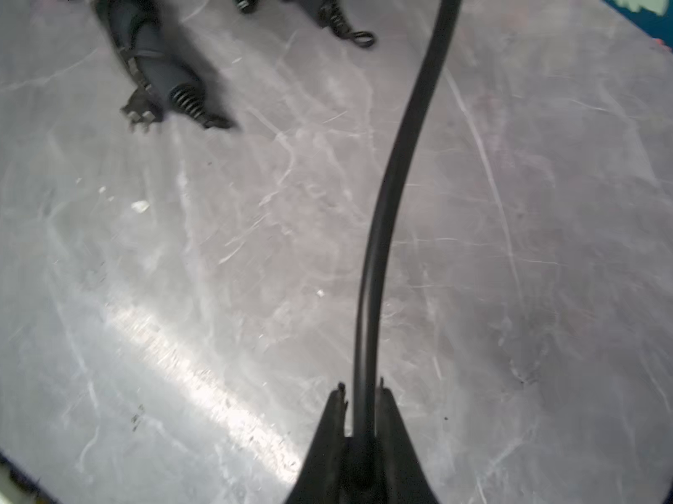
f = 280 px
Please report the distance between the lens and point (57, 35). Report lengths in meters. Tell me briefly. The distance between the lens and point (57, 35) is 0.291 meters.
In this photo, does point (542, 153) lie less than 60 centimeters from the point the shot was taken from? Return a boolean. true
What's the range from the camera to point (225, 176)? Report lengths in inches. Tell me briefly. The depth of point (225, 176) is 10.8 inches.
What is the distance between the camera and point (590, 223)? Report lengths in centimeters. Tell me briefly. Point (590, 223) sits 27.6 centimeters from the camera.
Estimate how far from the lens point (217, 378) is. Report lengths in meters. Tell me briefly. Measured from the camera, point (217, 378) is 0.246 meters away.
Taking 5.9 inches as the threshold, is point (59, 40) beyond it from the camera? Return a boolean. true
